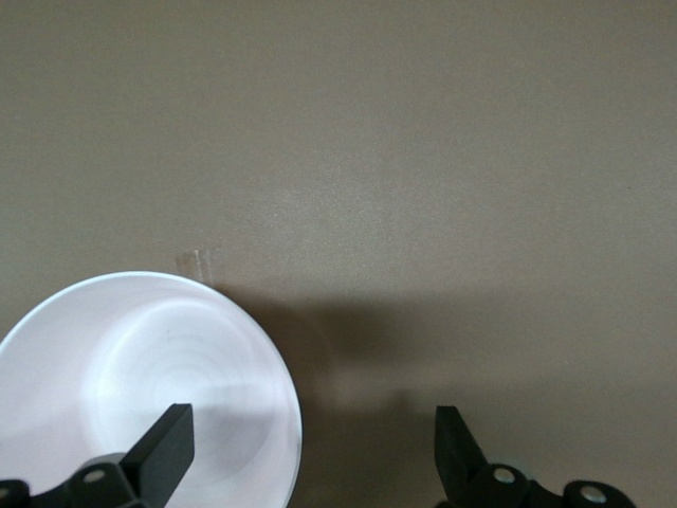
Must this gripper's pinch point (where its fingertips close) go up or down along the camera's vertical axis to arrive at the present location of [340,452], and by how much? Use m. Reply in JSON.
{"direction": "down", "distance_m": 0.028}

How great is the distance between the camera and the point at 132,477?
0.363ft

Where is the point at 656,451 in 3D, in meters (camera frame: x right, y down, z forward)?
(0.147, 0.090, 0.190)

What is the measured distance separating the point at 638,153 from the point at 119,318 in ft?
0.840

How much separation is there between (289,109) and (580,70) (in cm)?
14.3

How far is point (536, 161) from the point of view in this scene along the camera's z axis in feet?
0.645

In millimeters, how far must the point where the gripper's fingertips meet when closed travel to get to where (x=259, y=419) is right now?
38

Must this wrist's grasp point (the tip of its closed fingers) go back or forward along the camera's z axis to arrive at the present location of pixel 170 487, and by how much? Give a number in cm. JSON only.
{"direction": "back", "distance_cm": 3.4}

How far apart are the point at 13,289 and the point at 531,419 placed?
254 millimetres

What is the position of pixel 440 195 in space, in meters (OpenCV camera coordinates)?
(0.047, -0.030, 0.196)

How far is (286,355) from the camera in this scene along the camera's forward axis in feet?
0.631

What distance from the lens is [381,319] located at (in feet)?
0.634

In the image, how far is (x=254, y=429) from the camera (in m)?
0.188

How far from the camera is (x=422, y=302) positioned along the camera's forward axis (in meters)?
0.193

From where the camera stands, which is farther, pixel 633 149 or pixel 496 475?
pixel 633 149

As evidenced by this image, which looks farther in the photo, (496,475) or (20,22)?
(20,22)

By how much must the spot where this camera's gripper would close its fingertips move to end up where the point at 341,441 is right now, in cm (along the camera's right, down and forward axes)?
(1.0, 2.3, 2.6)

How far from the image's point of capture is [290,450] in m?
0.162

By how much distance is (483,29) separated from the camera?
19.9 centimetres

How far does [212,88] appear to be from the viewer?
0.649ft

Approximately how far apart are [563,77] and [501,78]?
1.19 inches

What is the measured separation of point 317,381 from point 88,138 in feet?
0.528

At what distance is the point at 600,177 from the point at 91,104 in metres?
0.249

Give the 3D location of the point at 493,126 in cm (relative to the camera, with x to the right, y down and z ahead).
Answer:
(7.3, -6.4, 19.7)
